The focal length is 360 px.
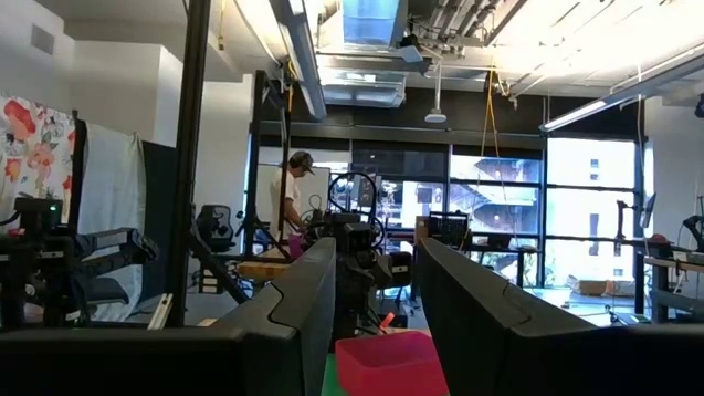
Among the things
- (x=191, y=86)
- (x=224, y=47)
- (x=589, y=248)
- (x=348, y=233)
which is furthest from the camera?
(x=589, y=248)

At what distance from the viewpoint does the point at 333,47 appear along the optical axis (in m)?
3.873

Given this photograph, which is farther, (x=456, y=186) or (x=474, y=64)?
(x=456, y=186)

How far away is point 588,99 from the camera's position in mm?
4522

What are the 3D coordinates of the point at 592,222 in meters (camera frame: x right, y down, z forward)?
(2.971, 0.307, 4.402)

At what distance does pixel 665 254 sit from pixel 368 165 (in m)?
3.149

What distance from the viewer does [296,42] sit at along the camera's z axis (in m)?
3.254

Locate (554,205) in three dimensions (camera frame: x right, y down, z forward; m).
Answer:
(2.528, 0.089, 4.476)

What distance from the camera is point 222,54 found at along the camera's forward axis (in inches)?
148.71

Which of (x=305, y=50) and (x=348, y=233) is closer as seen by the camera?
(x=348, y=233)

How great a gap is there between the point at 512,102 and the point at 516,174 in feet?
3.059

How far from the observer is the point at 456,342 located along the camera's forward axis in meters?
0.080

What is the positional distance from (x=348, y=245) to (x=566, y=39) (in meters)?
3.906

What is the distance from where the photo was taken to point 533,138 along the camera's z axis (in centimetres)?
456.6

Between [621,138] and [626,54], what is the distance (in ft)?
4.114

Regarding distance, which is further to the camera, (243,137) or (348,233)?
(243,137)

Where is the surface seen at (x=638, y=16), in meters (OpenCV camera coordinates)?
(2.527, -1.604, 3.140)

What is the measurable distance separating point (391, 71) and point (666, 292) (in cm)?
325.9

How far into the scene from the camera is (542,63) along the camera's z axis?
392.3 cm

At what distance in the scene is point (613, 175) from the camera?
14.561 feet

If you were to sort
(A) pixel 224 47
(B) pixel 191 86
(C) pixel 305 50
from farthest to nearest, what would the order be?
(A) pixel 224 47 → (C) pixel 305 50 → (B) pixel 191 86

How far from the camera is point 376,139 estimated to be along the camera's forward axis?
4743 mm

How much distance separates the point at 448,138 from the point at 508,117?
825 millimetres
